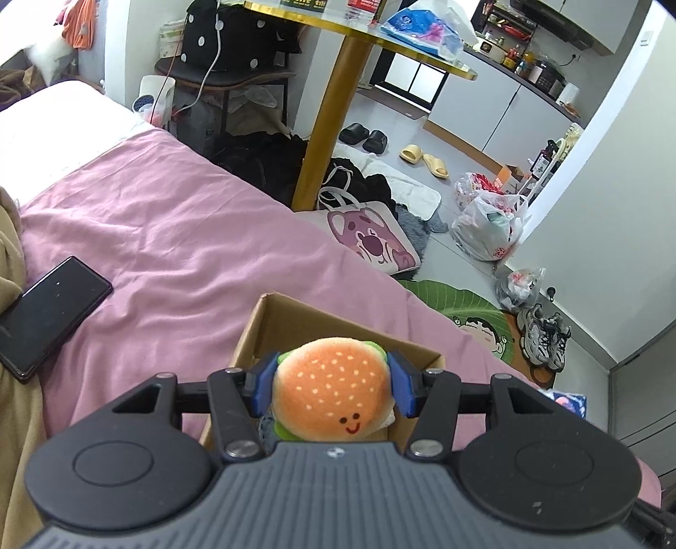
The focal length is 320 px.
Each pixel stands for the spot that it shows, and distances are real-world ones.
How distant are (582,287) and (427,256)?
0.737 meters

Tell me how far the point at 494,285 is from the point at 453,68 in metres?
0.980

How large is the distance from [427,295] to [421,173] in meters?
0.871

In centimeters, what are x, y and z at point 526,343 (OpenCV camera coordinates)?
(72.6, 22.9, 102.2)

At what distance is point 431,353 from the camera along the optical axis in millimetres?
241

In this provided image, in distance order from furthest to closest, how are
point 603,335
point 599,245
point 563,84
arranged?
point 563,84 → point 603,335 → point 599,245

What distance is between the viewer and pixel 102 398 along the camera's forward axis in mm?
210

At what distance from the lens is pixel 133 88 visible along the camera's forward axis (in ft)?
2.840

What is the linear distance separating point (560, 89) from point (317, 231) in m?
2.456

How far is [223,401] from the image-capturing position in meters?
0.080

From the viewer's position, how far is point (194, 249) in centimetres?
33.9

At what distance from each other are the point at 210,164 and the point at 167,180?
0.236ft

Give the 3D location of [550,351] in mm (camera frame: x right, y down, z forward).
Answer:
(838, 265, 997)

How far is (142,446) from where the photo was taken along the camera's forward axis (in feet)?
0.180

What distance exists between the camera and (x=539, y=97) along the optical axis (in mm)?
1534

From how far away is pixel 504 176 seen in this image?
4.823 feet

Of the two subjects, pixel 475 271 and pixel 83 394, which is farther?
pixel 475 271

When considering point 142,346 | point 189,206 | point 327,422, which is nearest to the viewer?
point 327,422

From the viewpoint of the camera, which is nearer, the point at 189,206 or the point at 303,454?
the point at 303,454

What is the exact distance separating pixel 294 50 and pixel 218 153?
1.623 feet

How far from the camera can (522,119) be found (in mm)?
1698

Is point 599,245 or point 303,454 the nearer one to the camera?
point 303,454

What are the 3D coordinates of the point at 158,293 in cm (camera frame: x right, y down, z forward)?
(-18.5, 1.1, 29.3)
